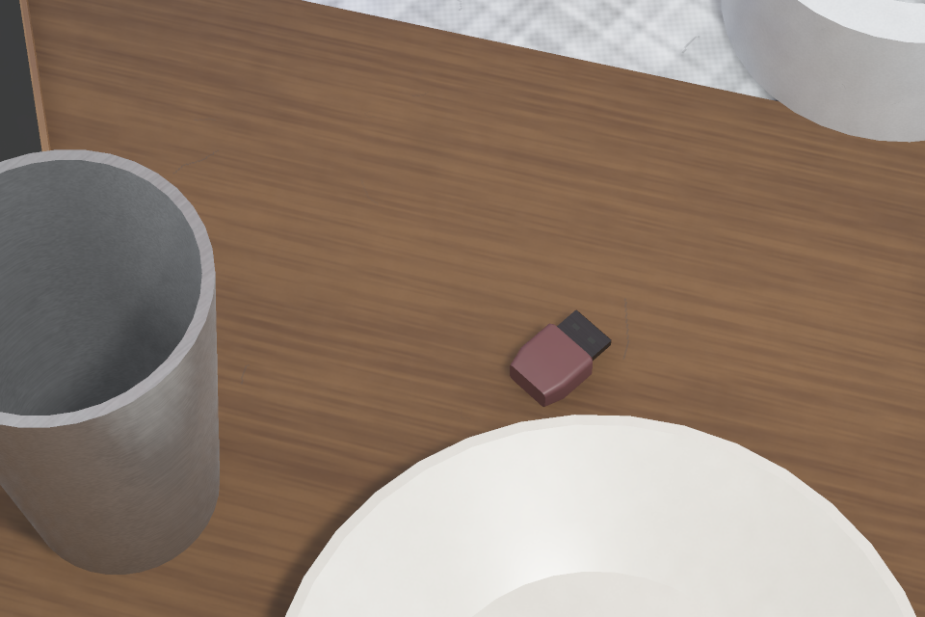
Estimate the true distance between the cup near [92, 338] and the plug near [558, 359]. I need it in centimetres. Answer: 12.8
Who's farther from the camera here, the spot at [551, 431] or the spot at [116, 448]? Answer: spot at [551, 431]
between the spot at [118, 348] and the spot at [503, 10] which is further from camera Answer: spot at [503, 10]
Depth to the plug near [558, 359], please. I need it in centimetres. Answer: 57.0
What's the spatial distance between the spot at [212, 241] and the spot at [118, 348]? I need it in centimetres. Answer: 6.5
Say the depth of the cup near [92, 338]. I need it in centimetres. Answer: 54.3
